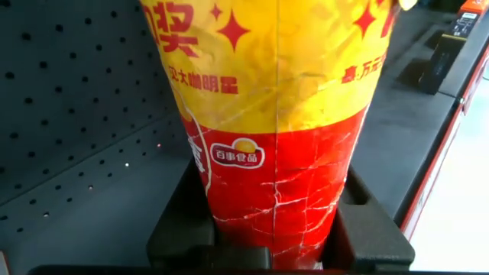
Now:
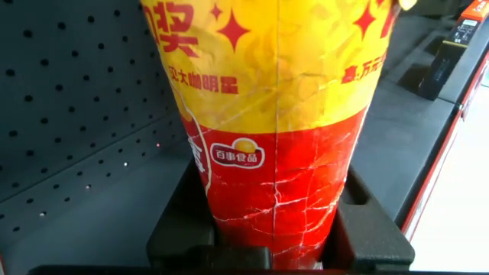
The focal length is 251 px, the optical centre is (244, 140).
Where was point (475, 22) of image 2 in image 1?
[475, 15]
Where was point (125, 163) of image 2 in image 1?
[126, 164]
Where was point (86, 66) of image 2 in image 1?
[85, 67]
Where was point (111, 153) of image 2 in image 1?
[111, 153]
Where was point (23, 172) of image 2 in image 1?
[25, 173]
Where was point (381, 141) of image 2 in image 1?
[381, 137]
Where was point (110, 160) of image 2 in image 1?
[111, 160]
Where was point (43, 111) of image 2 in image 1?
[43, 113]
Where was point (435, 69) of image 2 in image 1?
[435, 63]
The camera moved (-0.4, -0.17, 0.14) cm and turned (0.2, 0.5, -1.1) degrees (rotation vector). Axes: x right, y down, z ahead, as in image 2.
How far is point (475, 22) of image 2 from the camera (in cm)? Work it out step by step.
Match in image 1: (475, 15)
Lens distortion: small
With the camera's turn undone = (475, 15) rotated by (-0.2, -0.5, 1.1) degrees = (473, 21)
Parallax in x = 473 − 475 = -2 px, too small to triangulate
Depth ≈ 48.5 cm
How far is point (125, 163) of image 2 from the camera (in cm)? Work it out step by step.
Match in image 1: (126, 164)
Lens distortion: small
With the camera's turn undone = (126, 164) rotated by (-0.2, -0.5, 1.1) degrees = (123, 163)
Parallax in x = 123 − 125 = -2 px, too small to triangulate
Depth ≈ 32.4 cm
